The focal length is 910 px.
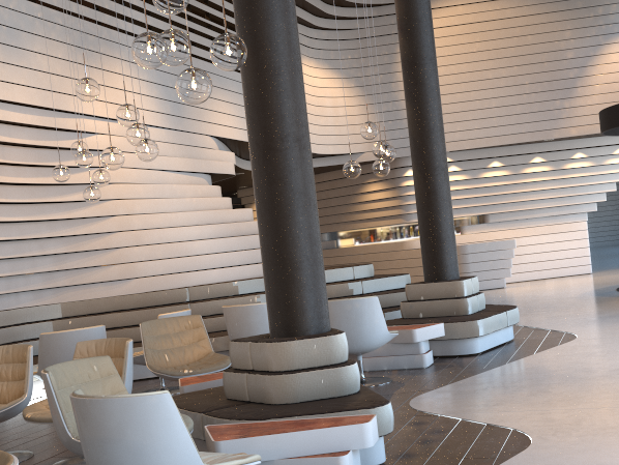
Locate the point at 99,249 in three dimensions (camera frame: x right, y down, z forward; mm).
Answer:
(-2318, 186, 10079)

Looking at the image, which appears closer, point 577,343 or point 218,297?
point 577,343

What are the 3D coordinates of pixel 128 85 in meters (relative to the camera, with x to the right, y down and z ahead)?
(-2.10, -1.71, 10.69)

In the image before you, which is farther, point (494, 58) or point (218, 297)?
point (494, 58)

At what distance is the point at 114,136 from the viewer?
10276mm

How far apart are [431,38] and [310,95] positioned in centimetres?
732

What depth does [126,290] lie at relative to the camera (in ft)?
33.6

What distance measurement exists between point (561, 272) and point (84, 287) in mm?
11546

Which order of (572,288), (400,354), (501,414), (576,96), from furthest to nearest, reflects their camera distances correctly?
(576,96), (572,288), (400,354), (501,414)

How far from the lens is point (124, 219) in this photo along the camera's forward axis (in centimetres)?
1027

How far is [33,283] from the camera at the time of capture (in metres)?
9.75

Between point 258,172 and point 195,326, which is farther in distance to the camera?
point 195,326

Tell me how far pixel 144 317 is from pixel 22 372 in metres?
3.78

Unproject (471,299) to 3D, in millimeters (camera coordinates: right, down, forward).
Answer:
(1652, 689, 9298)

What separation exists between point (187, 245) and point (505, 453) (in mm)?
6412

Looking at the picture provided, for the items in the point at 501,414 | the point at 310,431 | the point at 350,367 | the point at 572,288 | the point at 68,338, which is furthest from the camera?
the point at 572,288

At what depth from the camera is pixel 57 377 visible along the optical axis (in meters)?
4.76

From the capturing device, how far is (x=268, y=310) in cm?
551

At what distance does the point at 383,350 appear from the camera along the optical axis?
27.9 feet

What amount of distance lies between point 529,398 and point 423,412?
757 millimetres

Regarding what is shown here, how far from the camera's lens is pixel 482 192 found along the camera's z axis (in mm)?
18237

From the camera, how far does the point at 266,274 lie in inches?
216

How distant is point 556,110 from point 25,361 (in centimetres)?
1308
